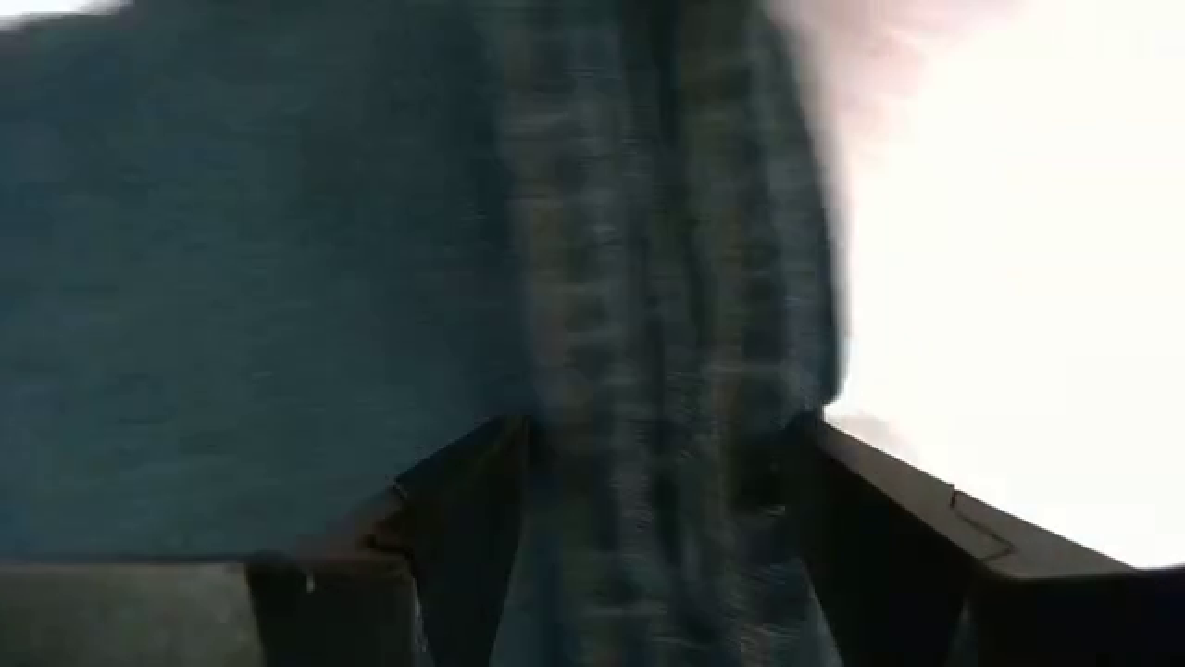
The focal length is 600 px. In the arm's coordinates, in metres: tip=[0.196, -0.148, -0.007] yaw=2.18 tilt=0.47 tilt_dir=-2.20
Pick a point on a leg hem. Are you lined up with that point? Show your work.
Leg hem: at (648, 278)
Going straight down, the gripper lands at: (652, 438)
Error right in the picture ~ 0.000 m
Error up in the picture ~ 0.029 m
Picture right, in the arm's axes = (cos(yaw), sin(yaw)) = (cos(2.18), sin(2.18)) = (-0.572, 0.820)
Picture up, in the arm's axes = (-sin(yaw), cos(yaw)) = (-0.820, -0.572)
Move = error right * picture right + error up * picture up = 0.000 * (-0.572, 0.820) + 0.029 * (-0.820, -0.572) = (-0.024, -0.017) m
Target = tip + move = (0.196, -0.148) + (-0.024, -0.017) = (0.172, -0.165) m
Length of the move = sqrt((-0.024)**2 + (-0.017)**2) = 0.029 m
Lined up (within 0.02 m)? 0.029 >= 0.02, so no
